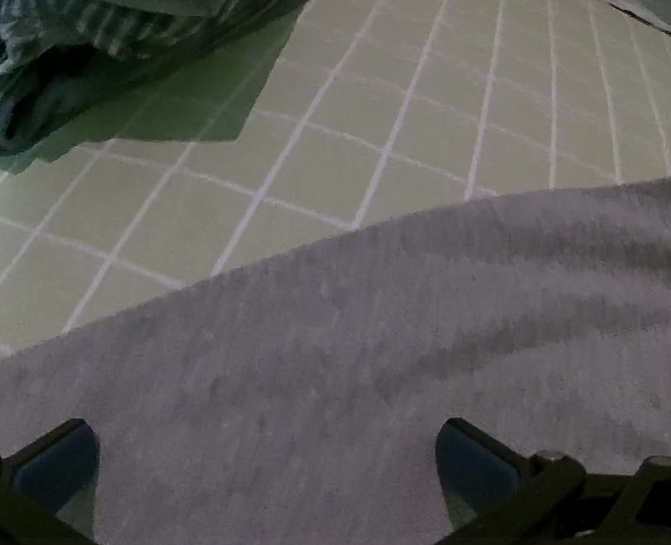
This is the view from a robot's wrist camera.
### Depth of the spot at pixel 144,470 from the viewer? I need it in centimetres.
Maybe 13.9 cm.

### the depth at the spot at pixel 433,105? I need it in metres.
Somewhere near 0.247 m.

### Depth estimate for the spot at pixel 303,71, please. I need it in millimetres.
Looks like 252 mm.

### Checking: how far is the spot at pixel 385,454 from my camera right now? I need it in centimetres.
Roughly 15.1 cm from the viewpoint.

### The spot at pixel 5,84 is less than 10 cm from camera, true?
nope

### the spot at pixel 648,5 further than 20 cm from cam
yep

